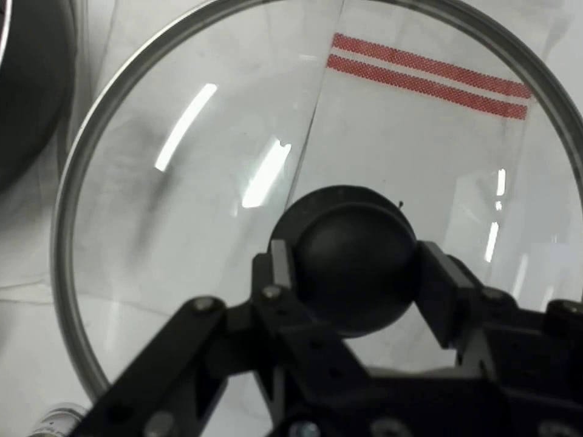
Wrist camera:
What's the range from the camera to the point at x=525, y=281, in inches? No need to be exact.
13

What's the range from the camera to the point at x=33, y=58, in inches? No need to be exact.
9

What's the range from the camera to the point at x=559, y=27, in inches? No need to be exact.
13

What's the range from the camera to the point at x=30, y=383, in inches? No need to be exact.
12

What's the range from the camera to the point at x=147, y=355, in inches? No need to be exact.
4

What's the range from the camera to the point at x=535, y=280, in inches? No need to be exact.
13

